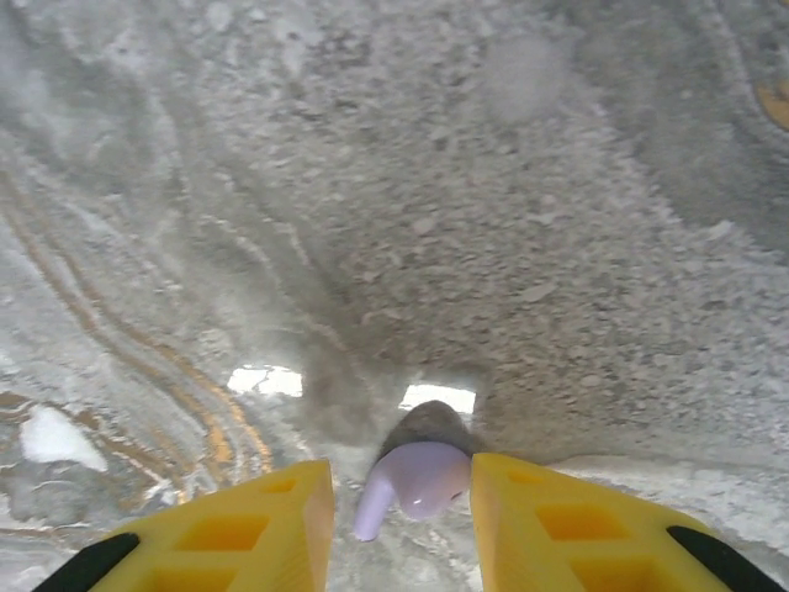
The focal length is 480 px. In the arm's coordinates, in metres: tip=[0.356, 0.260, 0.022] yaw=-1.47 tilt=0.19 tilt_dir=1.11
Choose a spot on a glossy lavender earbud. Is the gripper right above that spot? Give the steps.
Glossy lavender earbud: at (423, 474)
Where the gripper would land: (404, 466)
Error right in the picture ≈ 0.004 m
Error up in the picture ≈ -0.001 m
Picture right, in the arm's axes = (cos(yaw), sin(yaw)) = (cos(-1.47), sin(-1.47)) = (0.101, -0.995)
Picture up, in the arm's axes = (-sin(yaw), cos(yaw)) = (0.995, 0.101)
Move = error right · picture right + error up · picture up = 0.004 · (0.101, -0.995) + (-0.001) · (0.995, 0.101) = (-0.001, -0.004) m
Goal = tip + move = (0.356, 0.260) + (-0.001, -0.004) = (0.355, 0.256) m
Length of the move = √((-0.001)² + (-0.004)²) = 0.004 m
Lined up (within 0.02 m)? 0.004 < 0.02, so yes
